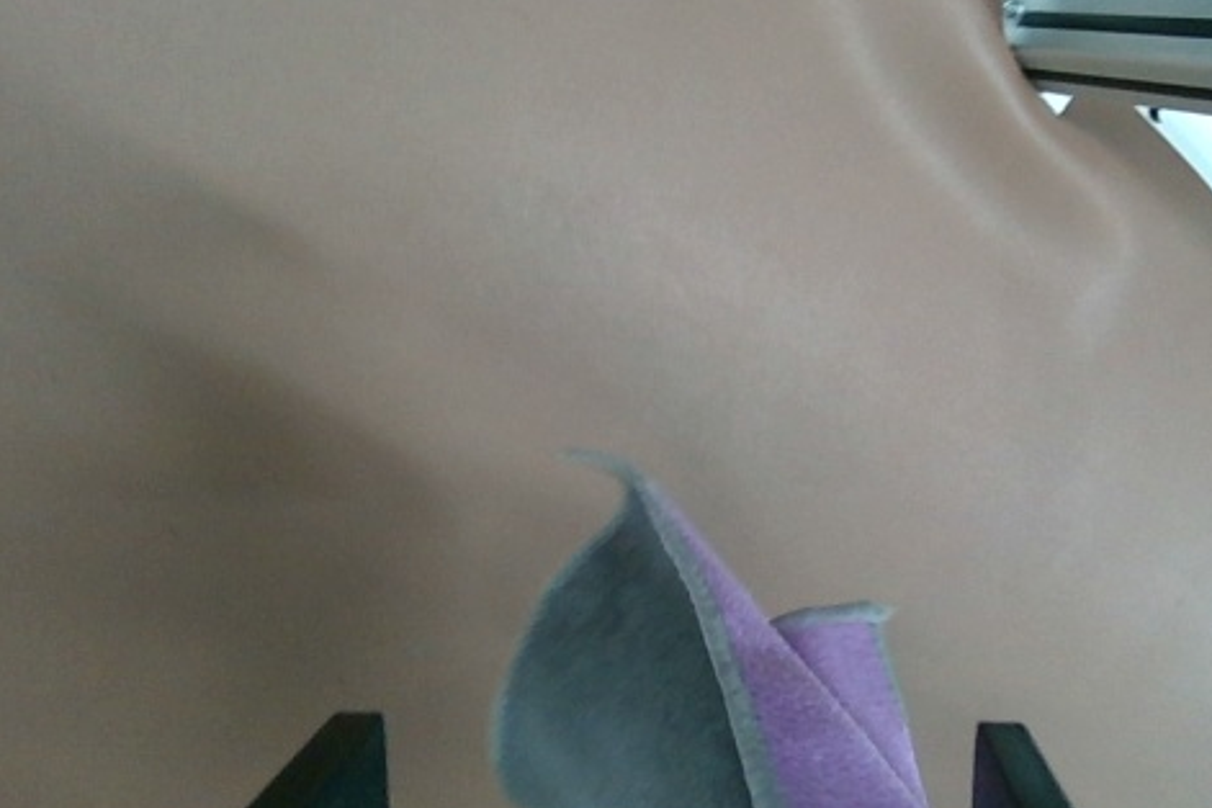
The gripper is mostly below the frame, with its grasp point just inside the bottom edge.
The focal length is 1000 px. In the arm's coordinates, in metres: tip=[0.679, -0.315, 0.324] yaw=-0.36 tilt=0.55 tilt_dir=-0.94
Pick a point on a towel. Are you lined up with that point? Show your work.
Towel: at (716, 750)
Going straight down, the gripper lands at: (377, 305)
Offset right in the picture ≈ 0.022 m
Offset up in the picture ≈ -0.030 m
Picture right, in the arm's axes = (cos(yaw), sin(yaw)) = (cos(-0.36), sin(-0.36)) = (0.936, -0.352)
Picture up, in the arm's axes = (-sin(yaw), cos(yaw)) = (0.352, 0.936)
Move = offset right × picture right + offset up × picture up = 0.022 × (0.936, -0.352) + (-0.030) × (0.352, 0.936) = (0.010, -0.036) m
New position = tip + move = (0.679, -0.315) + (0.010, -0.036) = (0.689, -0.351) m
Length of the move = √(0.010² + (-0.036)²) = 0.037 m
Lined up (within 0.02 m)? 0.037 ≥ 0.02, so no
